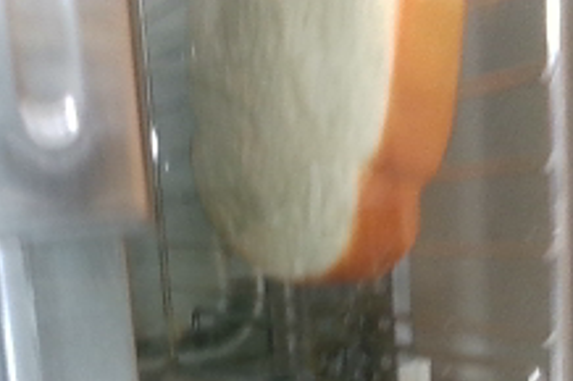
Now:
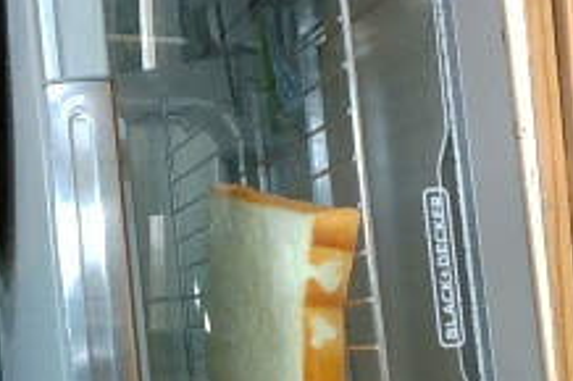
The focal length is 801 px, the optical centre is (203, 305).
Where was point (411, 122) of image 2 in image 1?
out of view
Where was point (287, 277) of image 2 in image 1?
out of view
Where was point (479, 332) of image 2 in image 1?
out of view
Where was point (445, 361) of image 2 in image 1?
out of view
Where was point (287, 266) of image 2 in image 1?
out of view
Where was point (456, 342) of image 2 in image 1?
out of view
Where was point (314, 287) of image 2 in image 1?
out of view
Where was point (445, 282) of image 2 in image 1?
out of view
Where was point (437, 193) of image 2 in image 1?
out of view
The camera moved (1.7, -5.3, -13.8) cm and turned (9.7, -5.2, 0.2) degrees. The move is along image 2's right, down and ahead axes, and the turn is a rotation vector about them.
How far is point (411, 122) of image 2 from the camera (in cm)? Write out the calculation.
In image 1: out of view, so can't triangulate
Estimated depth ≈ 33.8 cm
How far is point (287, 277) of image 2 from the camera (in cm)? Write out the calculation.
In image 1: out of view, so can't triangulate
Estimated depth ≈ 31.8 cm
